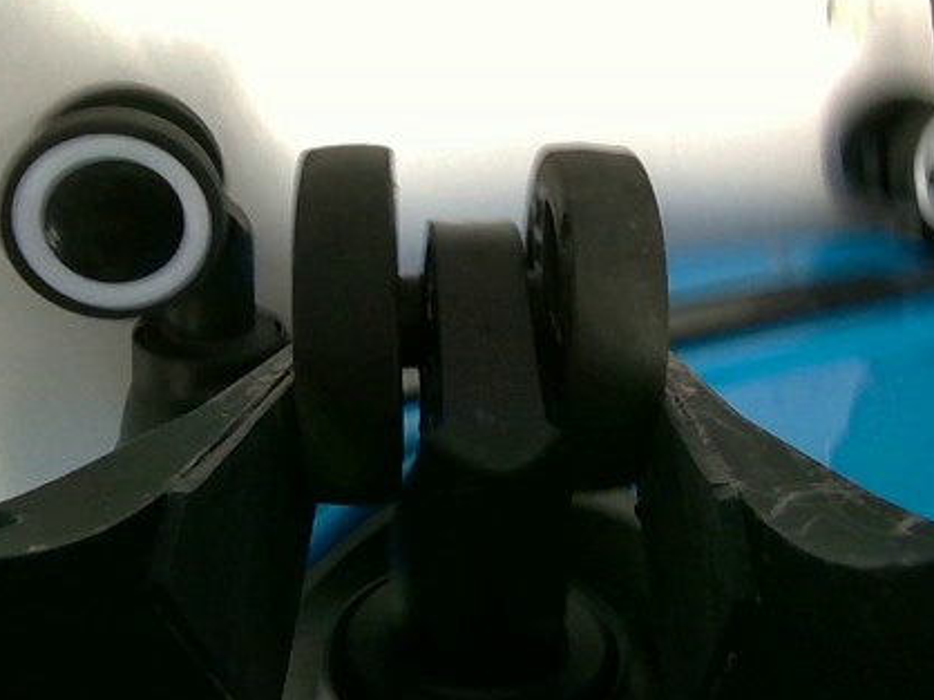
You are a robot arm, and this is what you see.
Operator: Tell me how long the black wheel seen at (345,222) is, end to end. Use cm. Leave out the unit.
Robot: 5
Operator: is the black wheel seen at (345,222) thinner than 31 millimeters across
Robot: Yes
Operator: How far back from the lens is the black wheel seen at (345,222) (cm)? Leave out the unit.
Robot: 12
